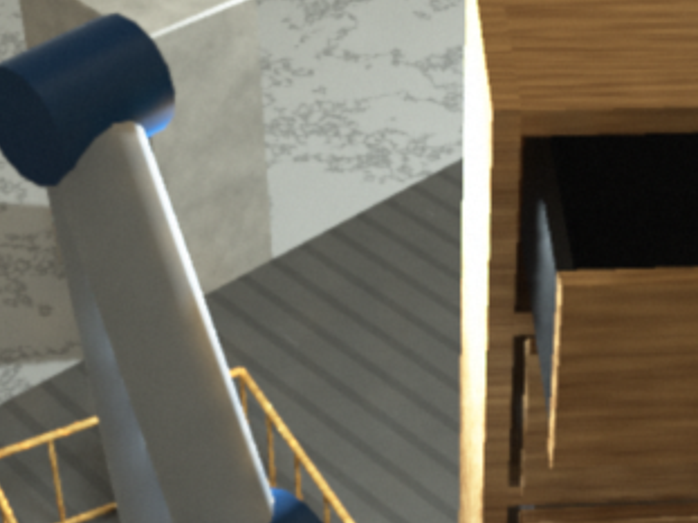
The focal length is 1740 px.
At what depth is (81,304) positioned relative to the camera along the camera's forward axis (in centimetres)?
82.1

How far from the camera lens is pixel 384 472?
1.456 metres

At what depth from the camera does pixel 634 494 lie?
35.78 inches

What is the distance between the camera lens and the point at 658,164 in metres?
0.868

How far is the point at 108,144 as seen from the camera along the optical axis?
76.1 cm

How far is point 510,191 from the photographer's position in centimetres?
80.6
